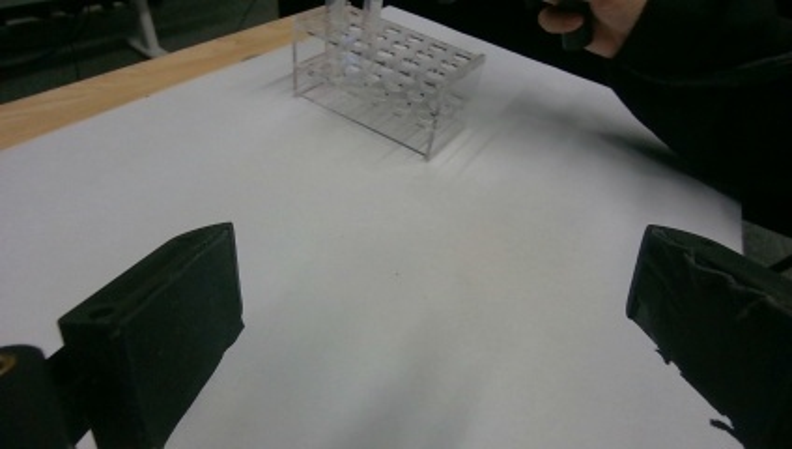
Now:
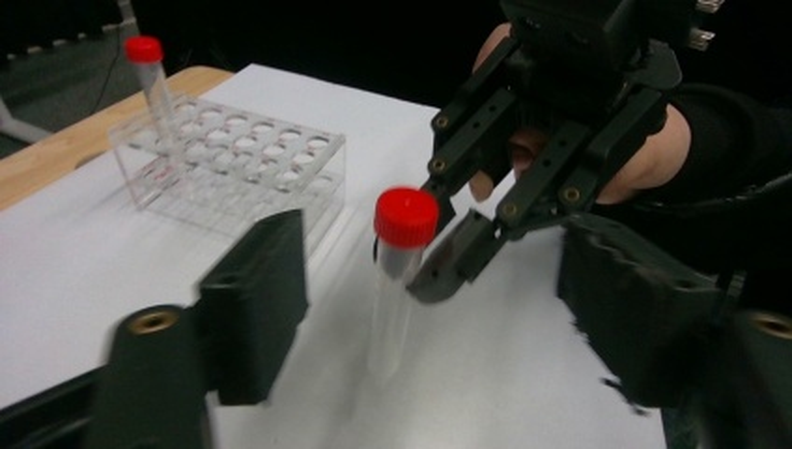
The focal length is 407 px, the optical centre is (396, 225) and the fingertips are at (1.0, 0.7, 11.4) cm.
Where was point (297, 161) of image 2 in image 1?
[444, 67]
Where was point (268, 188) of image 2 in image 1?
[419, 80]
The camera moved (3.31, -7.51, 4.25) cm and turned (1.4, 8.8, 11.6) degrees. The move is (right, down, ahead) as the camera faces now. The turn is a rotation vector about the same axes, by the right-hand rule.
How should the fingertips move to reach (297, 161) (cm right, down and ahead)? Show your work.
Same point in image 1: (444, 67)
Lens distortion: small
With the camera's turn undone = (444, 67) rotated by (-1.4, -8.8, -11.6) degrees = (350, 78)
Shift in y = 78 - 161 = -83 px
Pixels from centre = 78 - 225 = -147 px
Depth = (focal length * move down - pixels from centre * move ahead) / shift = (407 * (-7.51) - (-147) * 4.25) / (-83) = (-3056.57 - (-624.75)) / (-83) = -2431.82 / (-83) = 29.3 cm
Right of the camera = (x - centre x) * depth / focal length = (297 - 396) * 29.3 / 407 = -7.1 cm
Down from the camera = (y - centre y) * depth / focal length = (161 - 225) * 29.3 / 407 = -4.6 cm
Offset = (right, down, depth) - fingertips = (-7.1, -4.6, 29.3) - (1.0, 0.7, 11.4) = (-8.1, -5.3, 17.9) cm
Between the fingers? no
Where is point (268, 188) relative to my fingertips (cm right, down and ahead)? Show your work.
Same point in image 1: (419, 80)
Lens distortion: small
With the camera's turn undone = (419, 80) rotated by (-1.4, -8.8, -11.6) degrees = (328, 95)
Shift in y = 95 - 188 = -93 px
Pixels from centre = 95 - 225 = -130 px
Depth = (focal length * move down - pixels from centre * move ahead) / shift = (407 * (-7.51) - (-130) * 4.25) / (-93) = (-3056.57 - (-552.5)) / (-93) = -2504.07 / (-93) = 26.9 cm
Right of the camera = (x - centre x) * depth / focal length = (268 - 396) * 26.9 / 407 = -8.5 cm
Down from the camera = (y - centre y) * depth / focal length = (188 - 225) * 26.9 / 407 = -2.4 cm
Offset = (right, down, depth) - fingertips = (-8.5, -2.4, 26.9) - (1.0, 0.7, 11.4) = (-9.5, -3.1, 15.5) cm
Between the fingers? no
